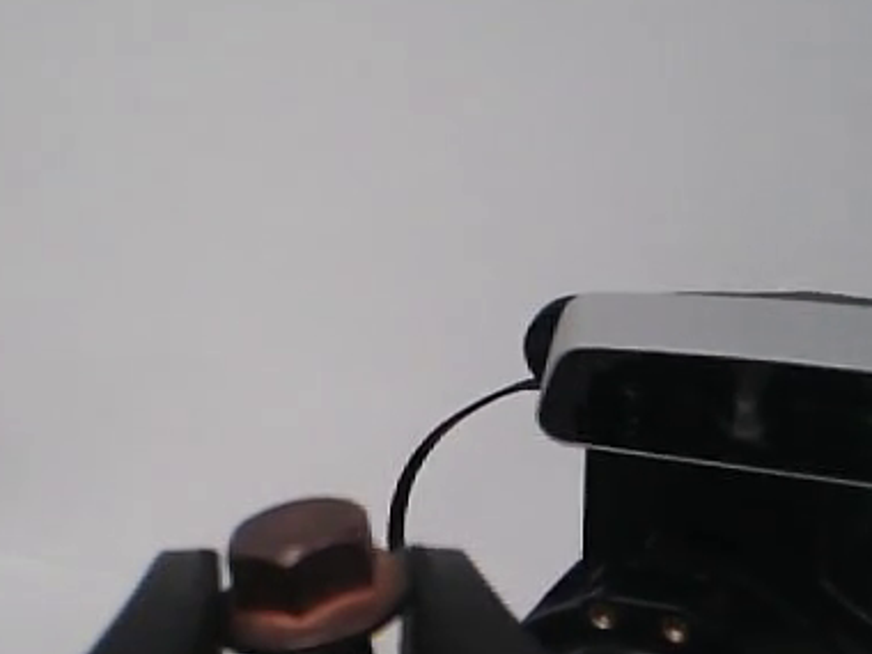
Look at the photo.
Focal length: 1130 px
Q1. In the real world, how wide is the copper hex-headed bolt at (x=315, y=584) in cm? Format: JSON
A1. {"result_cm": 1.6}

Q2. Quick one: depth of the copper hex-headed bolt at (x=315, y=584) in cm? Format: JSON
A2. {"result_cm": 10.4}

